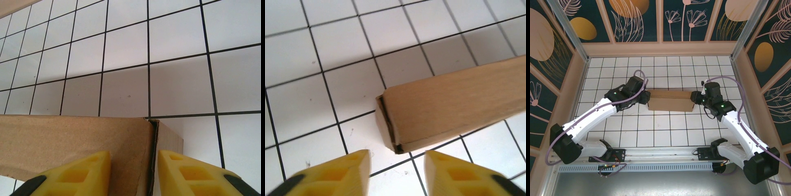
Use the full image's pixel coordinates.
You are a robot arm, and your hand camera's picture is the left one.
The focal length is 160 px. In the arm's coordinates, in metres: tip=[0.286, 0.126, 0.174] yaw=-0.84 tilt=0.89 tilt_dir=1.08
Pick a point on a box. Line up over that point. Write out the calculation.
Box: pixel (73, 143)
Where the gripper would land: (134, 159)
Gap right in the image: about -0.044 m
Gap up in the image: about 0.010 m
Image right, in the arm's axes = (cos(yaw), sin(yaw)) = (cos(-0.84), sin(-0.84)) = (0.667, -0.745)
Image up, in the arm's axes = (-sin(yaw), cos(yaw)) = (0.745, 0.667)
Move = gap right * image right + gap up * image up = -0.044 * (0.667, -0.745) + 0.010 * (0.745, 0.667) = (-0.022, 0.039) m
Target = tip + move = (0.286, 0.126) + (-0.022, 0.039) = (0.264, 0.165) m
Distance to move = sqrt((-0.022)^2 + 0.039^2) = 0.045 m
Already lined up (within 0.02 m)? 0.045 >= 0.02, so no
